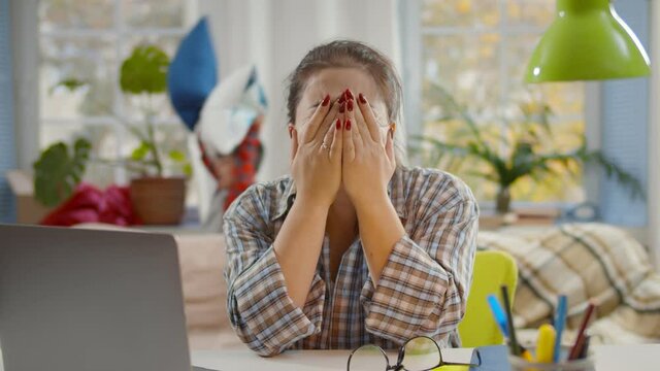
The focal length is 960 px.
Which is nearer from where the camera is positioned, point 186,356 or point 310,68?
point 186,356

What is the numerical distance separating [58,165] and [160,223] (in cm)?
42

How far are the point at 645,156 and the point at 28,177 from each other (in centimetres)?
232

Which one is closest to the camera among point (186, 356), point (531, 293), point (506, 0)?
point (186, 356)

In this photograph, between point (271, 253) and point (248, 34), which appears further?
point (248, 34)

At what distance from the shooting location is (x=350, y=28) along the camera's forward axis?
3.61 meters

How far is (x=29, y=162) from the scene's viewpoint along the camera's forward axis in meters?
3.83

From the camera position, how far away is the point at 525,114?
3.64 m

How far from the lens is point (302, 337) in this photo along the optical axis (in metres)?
1.46

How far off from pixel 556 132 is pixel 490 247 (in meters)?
0.81

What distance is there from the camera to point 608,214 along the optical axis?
3670mm

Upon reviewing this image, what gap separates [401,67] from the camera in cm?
371

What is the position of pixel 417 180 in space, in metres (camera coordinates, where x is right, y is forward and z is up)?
(0.15, 1.66, 0.01)

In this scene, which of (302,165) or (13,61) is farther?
(13,61)

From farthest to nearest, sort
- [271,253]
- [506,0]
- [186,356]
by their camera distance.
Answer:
[506,0]
[271,253]
[186,356]

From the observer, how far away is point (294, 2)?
143 inches

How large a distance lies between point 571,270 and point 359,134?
187 cm

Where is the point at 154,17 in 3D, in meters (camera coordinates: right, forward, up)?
(-0.70, 3.81, 0.67)

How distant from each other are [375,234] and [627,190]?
7.58 feet

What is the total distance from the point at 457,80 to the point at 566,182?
0.59 m

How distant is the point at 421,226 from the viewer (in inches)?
62.5

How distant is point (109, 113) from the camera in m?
3.78

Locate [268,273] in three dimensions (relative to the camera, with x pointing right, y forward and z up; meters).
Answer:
(-0.09, 1.47, -0.14)
